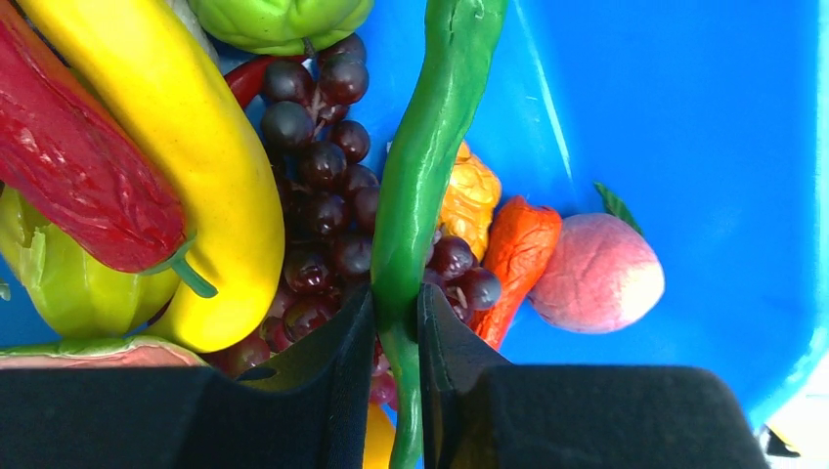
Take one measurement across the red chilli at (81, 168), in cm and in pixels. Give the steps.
Actual span ≈ 2.6 cm
Endpoints: (37, 209), (123, 132)
Apparent span = √((123 - 37)² + (209 - 132)²) = 115 px
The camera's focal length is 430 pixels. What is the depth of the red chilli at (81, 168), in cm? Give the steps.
Depth = focal length · actual span / apparent span = 430 · 2.6 / 115 = 9.7 cm
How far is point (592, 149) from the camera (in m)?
0.246
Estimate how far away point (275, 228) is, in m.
0.147
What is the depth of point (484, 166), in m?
0.229
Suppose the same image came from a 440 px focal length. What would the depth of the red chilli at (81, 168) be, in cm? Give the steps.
Depth = focal length · actual span / apparent span = 440 · 2.6 / 115 = 9.9 cm
